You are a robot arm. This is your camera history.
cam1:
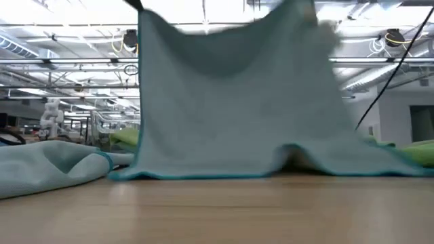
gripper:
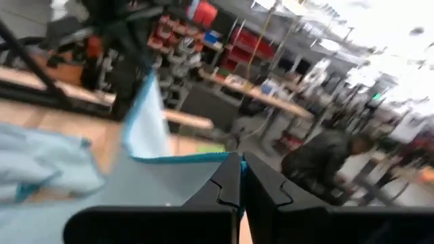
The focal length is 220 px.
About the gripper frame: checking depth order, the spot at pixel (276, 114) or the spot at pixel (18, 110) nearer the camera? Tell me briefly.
Looks like the spot at pixel (18, 110).
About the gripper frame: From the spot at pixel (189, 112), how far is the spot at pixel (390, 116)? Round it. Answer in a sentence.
The distance is about 3.8 metres.
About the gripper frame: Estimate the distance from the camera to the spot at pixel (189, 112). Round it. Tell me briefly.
Approximately 2.2 metres.
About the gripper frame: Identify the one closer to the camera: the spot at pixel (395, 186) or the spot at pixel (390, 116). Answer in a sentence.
The nearer one is the spot at pixel (395, 186).
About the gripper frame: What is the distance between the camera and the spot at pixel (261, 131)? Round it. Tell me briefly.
Roughly 3.6 metres from the viewpoint.
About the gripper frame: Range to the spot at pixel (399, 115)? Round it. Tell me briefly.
Close to 3.8 metres.
